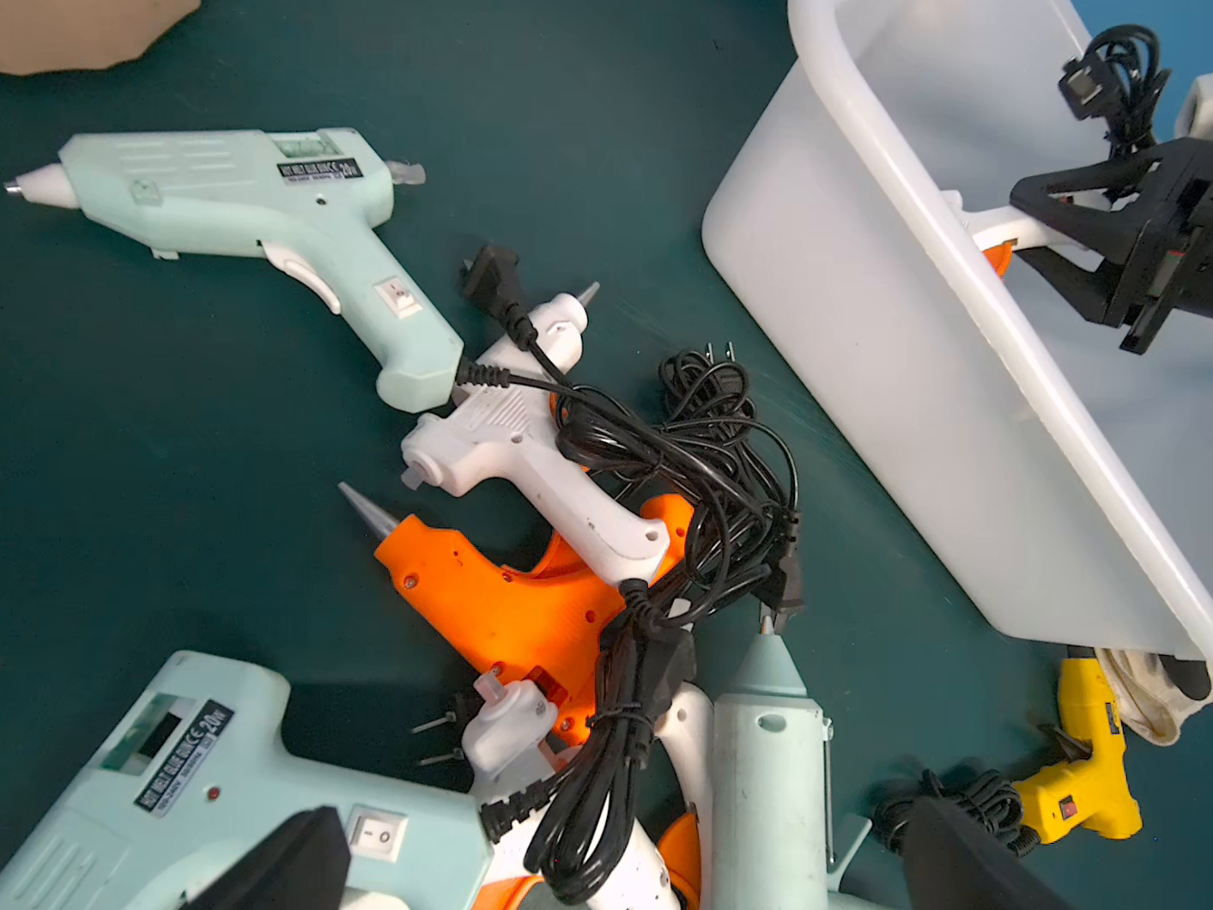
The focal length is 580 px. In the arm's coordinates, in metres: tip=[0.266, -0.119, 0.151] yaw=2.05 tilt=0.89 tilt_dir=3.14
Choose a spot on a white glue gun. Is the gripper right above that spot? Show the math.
White glue gun: at (495, 439)
Spot straight below the gripper: (466, 747)
Gap right in the image ≈ 0.003 m
Gap up in the image ≈ 0.097 m
Image right, in the arm's axes = (cos(yaw), sin(yaw)) = (cos(2.05), sin(2.05)) = (-0.461, 0.887)
Image up, in the arm's axes = (-sin(yaw), cos(yaw)) = (-0.887, -0.461)
Move = gap right × image right + gap up × image up = 0.003 × (-0.461, 0.887) + 0.097 × (-0.887, -0.461) = (-0.087, -0.042) m
New position = tip + move = (0.266, -0.119) + (-0.087, -0.042) = (0.179, -0.161) m
Distance to move = √((-0.087)² + (-0.042)²) = 0.097 m
Lined up (within 0.02 m)? 0.097 ≥ 0.02, so no
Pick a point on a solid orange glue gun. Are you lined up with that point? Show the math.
Solid orange glue gun: at (524, 621)
Spot straight below the gripper: (466, 747)
Gap right in the image ≈ 0.019 m
Gap up in the image ≈ 0.036 m
Image right, in the arm's axes = (cos(yaw), sin(yaw)) = (cos(2.05), sin(2.05)) = (-0.461, 0.887)
Image up, in the arm's axes = (-sin(yaw), cos(yaw)) = (-0.887, -0.461)
Move = gap right × image right + gap up × image up = 0.019 × (-0.461, 0.887) + 0.036 × (-0.887, -0.461) = (-0.041, 0.000) m
New position = tip + move = (0.266, -0.119) + (-0.041, 0.000) = (0.225, -0.119) m
Distance to move = √((-0.041)² + 0.000²) = 0.041 m
Lined up (within 0.02 m)? 0.041 ≥ 0.02, so no
